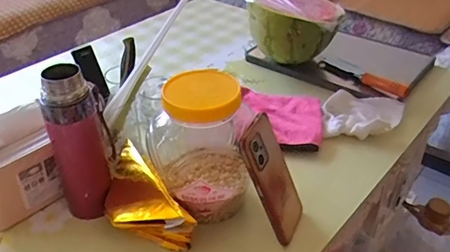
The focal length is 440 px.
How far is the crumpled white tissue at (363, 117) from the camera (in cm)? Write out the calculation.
Opposite edges: (322, 110), (402, 115)
True size parallel to the image plane ≈ 14.3 cm
Size in the image = √((402 − 322)² + (115 − 110)²) = 80 px
Distance = focal length × true size / size in the image = 440 × 14.3 / 80 = 78.7 cm
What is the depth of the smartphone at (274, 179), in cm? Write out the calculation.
Opposite edges: (250, 124), (294, 232)
True size parallel to the image plane ≈ 14.8 cm
Size in the image = √((294 − 250)² + (232 − 124)²) = 117 px
Distance = focal length × true size / size in the image = 440 × 14.8 / 117 = 55.7 cm
